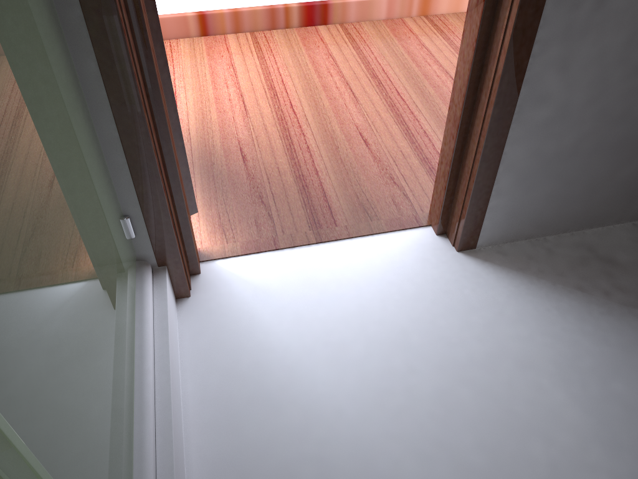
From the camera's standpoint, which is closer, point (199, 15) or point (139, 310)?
point (139, 310)

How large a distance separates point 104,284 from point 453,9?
241 centimetres

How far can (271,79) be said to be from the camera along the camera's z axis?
2.28 metres

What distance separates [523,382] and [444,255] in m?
0.42

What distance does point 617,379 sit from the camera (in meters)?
1.28

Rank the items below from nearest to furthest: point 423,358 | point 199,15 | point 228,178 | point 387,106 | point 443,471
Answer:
point 443,471, point 423,358, point 228,178, point 387,106, point 199,15

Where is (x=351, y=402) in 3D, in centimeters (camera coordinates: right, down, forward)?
(7, 36, 124)

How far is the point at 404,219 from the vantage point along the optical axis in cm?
167

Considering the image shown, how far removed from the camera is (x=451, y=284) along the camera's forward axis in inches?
58.6

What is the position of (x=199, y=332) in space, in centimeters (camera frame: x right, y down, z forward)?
(-30, 23, 137)

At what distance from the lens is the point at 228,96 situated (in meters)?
2.18

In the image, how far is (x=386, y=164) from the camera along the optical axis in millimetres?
1863

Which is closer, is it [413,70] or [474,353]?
[474,353]

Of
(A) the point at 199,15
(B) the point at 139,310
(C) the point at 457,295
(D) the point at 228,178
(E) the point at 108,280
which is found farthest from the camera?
(A) the point at 199,15

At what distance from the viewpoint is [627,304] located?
144 centimetres

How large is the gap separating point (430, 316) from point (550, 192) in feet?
1.56

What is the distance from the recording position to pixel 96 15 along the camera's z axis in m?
0.93

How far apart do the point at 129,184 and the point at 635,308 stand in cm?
128

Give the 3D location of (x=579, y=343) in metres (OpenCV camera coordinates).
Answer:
(0.64, 0.25, 1.35)

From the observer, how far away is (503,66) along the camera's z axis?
1.18 metres

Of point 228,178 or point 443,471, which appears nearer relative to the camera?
point 443,471

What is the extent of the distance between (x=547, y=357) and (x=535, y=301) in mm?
172

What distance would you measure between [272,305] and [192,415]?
13.6 inches
